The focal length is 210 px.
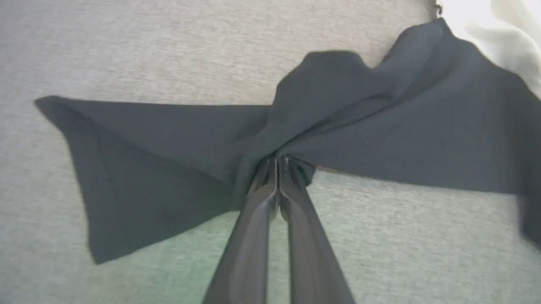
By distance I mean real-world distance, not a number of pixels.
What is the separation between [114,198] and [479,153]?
0.239 metres

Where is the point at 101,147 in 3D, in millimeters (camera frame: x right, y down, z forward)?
(-106, 3, 130)

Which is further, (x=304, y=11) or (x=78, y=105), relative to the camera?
(x=304, y=11)

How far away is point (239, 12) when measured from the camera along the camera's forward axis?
0.155 metres

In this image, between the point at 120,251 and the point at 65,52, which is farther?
the point at 65,52

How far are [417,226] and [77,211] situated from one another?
0.203m

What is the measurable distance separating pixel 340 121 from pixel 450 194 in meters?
0.088

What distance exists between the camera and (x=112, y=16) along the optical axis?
151 mm

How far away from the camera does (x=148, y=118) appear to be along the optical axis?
0.131 meters

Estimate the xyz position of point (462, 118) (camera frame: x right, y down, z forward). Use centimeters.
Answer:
(13.7, -1.8, 14.3)

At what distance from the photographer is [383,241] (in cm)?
12.1

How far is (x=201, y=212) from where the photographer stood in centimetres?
12.5

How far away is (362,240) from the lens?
121mm

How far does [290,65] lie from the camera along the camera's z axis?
0.143 metres

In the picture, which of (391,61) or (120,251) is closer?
(120,251)

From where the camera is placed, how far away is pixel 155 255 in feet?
0.381

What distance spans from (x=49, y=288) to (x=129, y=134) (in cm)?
9.7

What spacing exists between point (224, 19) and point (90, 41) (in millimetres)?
96

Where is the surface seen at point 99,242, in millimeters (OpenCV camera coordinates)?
(-96, 56, 115)

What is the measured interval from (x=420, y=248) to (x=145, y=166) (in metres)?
0.175

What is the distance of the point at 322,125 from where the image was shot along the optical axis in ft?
0.423
